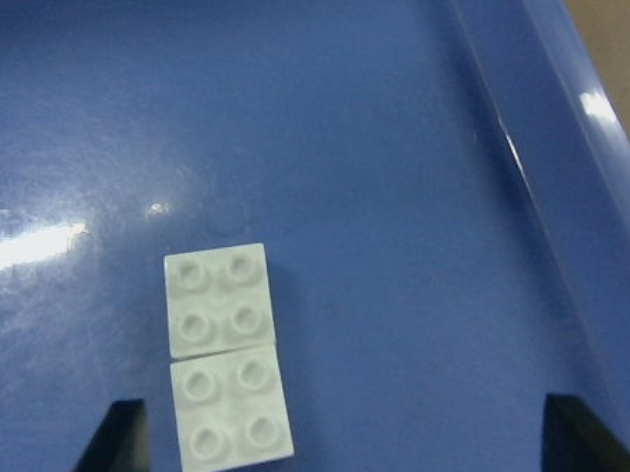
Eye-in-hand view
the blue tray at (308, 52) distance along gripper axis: 11.0 centimeters
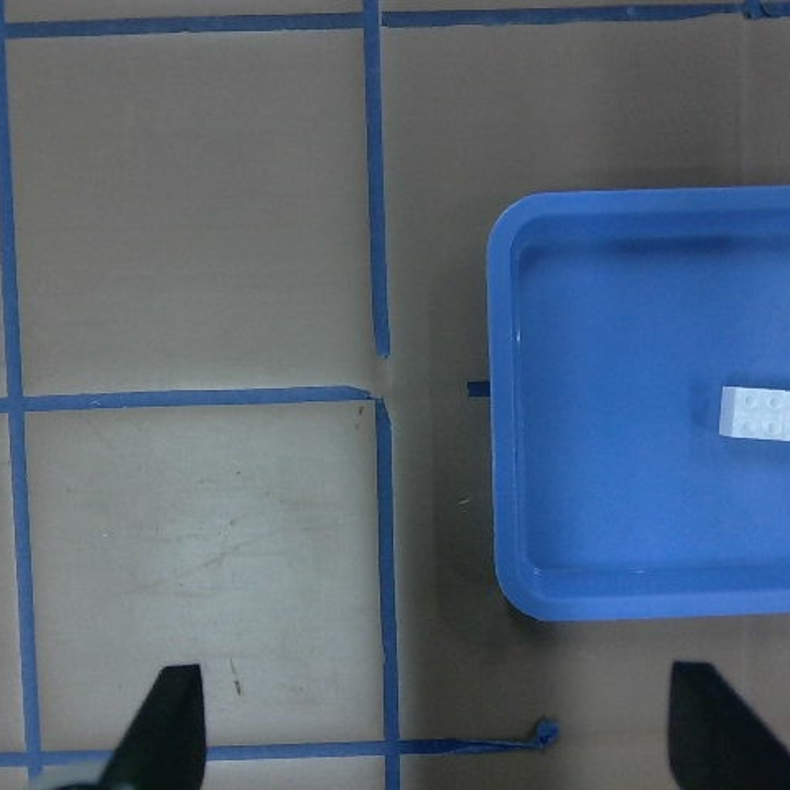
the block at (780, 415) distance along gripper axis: 32.9 centimeters
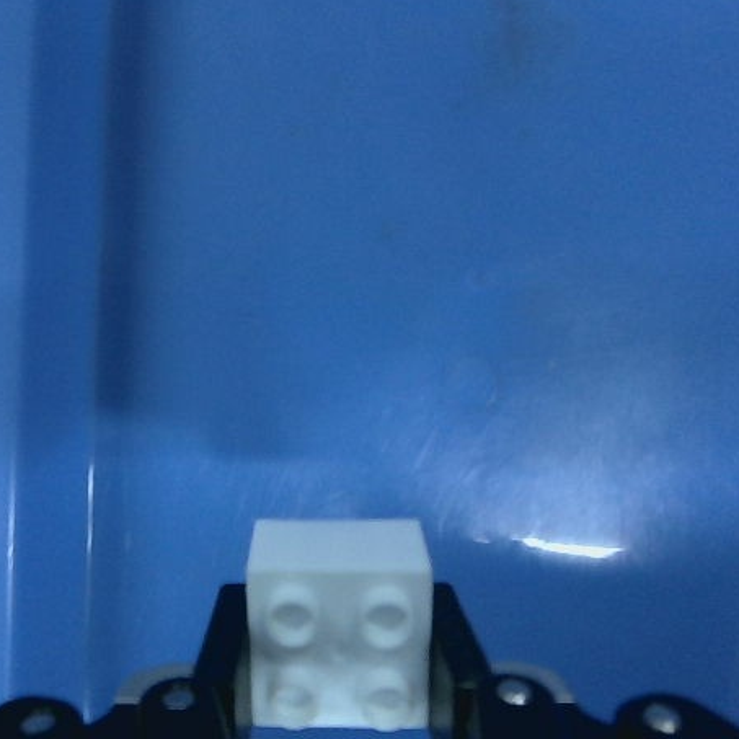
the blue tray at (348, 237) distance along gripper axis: 6.2 centimeters
